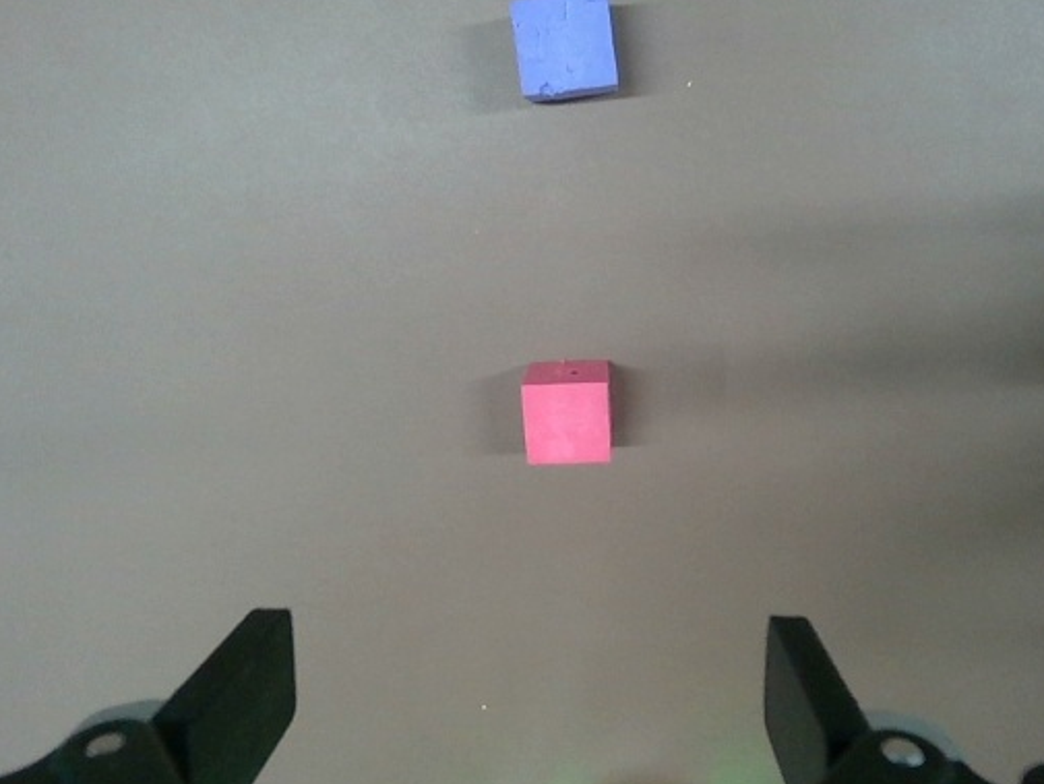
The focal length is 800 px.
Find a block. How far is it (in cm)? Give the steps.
Position in the image: (563, 29)
Opposite edges: (518, 52), (612, 39)
Span in pixels = sqrt((612 - 518)**2 + (52 - 39)**2) = 95 px
Actual span ~ 6.0 cm
Distance from the camera = focal length * actual span / span in pixels = 800 * 6.0 / 95 = 50.5 cm
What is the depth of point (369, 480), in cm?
64.2
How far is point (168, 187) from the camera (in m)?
0.59
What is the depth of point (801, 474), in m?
0.63
